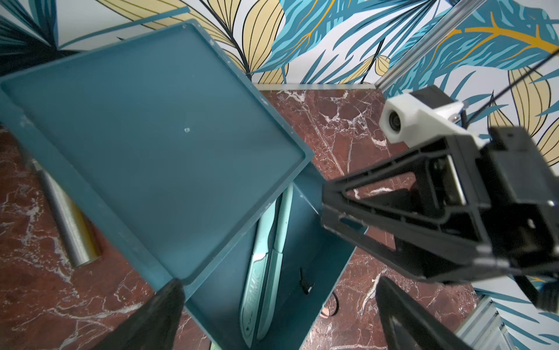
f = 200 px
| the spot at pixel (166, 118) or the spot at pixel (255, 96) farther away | The spot at pixel (255, 96) |
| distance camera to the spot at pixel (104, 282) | 0.293 meters |
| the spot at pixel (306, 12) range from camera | 0.411 meters |
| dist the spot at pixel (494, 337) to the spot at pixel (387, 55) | 0.835 meters |
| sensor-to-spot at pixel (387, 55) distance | 0.630 meters |
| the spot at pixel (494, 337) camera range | 0.550 meters |
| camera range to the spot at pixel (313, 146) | 0.524 meters |
